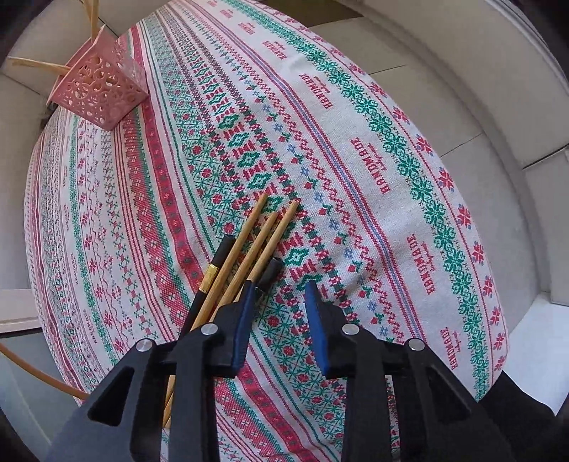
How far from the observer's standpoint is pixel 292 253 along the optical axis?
0.130m

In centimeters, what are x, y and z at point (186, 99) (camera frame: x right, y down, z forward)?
(-8.5, -12.4, 15.8)

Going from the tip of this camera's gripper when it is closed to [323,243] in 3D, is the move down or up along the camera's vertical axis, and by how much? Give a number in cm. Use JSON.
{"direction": "up", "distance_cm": 3.2}

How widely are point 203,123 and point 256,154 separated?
2.24 inches

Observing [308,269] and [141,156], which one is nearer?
[308,269]

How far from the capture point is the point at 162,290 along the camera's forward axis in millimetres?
142

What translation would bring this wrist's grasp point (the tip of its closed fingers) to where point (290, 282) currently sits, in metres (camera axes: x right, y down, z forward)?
(0.004, -0.009, -0.002)

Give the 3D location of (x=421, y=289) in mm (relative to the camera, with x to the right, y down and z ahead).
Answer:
(87, 34, 113)

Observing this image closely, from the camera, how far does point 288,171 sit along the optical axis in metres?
0.134

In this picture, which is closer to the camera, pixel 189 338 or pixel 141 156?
pixel 189 338

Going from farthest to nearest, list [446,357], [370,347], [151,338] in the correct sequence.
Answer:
[151,338]
[446,357]
[370,347]

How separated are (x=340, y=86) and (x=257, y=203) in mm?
110

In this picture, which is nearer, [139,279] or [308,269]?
[308,269]

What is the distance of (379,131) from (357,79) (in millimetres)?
53

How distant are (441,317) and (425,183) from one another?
8.8 cm

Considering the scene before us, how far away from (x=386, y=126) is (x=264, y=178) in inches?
3.60

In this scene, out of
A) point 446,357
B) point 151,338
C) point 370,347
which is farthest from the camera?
point 151,338

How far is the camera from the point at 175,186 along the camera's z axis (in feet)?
0.487

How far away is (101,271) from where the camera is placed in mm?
159

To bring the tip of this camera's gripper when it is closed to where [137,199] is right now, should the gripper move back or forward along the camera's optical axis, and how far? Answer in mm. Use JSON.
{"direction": "forward", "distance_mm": 27}

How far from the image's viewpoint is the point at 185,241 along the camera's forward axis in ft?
0.465

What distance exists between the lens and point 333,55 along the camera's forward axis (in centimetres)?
13.6

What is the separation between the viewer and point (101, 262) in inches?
6.29

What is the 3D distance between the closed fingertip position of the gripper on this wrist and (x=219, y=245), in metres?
0.050

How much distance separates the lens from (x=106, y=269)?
0.158 metres

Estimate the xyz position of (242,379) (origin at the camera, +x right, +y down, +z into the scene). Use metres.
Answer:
(-0.027, 0.101, 0.128)

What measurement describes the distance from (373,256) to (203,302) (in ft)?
0.356
